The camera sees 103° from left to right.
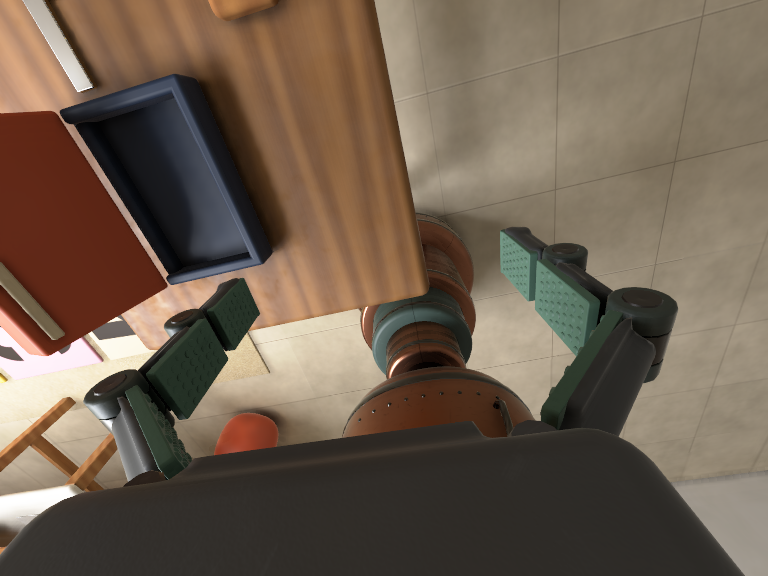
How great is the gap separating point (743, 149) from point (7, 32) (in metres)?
2.028

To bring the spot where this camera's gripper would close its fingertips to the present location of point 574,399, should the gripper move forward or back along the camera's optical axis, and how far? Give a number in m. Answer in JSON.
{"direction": "back", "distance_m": 0.104}

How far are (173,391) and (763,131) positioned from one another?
1926 millimetres

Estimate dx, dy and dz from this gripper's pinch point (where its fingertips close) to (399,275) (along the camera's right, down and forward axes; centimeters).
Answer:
(3.4, -1.5, 38.3)

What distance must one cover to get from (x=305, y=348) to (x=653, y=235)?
1.713 meters

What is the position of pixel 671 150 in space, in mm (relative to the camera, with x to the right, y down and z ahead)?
(1104, -528, 1187)

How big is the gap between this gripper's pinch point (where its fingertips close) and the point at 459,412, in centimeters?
37.4

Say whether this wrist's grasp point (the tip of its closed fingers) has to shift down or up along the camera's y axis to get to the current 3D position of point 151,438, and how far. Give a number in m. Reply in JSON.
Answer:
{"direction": "down", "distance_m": 0.046}

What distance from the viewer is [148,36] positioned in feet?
1.292

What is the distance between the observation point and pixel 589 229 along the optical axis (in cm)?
133.6

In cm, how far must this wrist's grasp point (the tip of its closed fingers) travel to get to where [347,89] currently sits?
36.5

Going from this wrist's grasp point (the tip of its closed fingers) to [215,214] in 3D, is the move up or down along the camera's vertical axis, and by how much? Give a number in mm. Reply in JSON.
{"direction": "up", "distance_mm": 107}

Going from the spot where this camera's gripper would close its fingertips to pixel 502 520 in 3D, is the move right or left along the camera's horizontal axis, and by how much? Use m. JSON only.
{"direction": "right", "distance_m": 0.020}

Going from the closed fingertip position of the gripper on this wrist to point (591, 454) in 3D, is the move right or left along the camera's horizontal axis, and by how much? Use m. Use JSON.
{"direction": "right", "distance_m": 0.032}

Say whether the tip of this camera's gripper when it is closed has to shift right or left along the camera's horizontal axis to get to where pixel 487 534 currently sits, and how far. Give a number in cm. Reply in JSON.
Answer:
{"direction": "right", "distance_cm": 1.8}

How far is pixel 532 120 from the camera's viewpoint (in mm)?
1140

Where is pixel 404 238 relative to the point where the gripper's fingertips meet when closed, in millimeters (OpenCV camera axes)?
(41, -76, 350)

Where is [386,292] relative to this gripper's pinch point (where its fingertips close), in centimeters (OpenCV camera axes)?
(1.1, 1.6, 40.0)

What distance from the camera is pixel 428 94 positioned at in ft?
3.616

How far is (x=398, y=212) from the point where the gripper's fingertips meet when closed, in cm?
35.0
